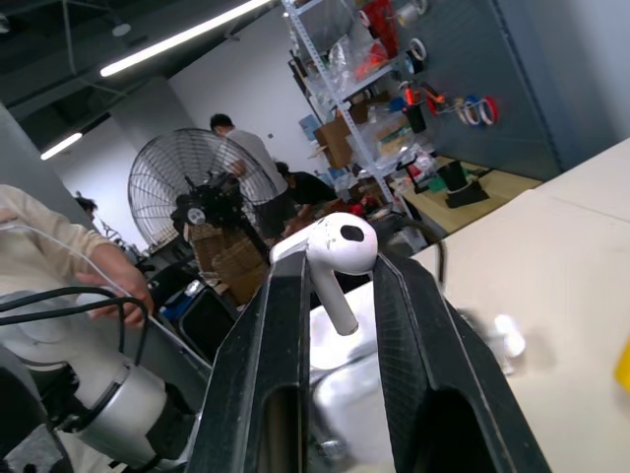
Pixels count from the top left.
[request] Which lies at the greater depth: point <489, 107> or point <275, 267>?
[reply] point <489, 107>
[request] Tell me how far it is between point <533, 31> and point <64, 308>. Give it in inches. Leave out the unit.
[reply] 43.0
[request] Is the gap between the camera and point <518, 200> smaller than 20 in?
[reply] nope
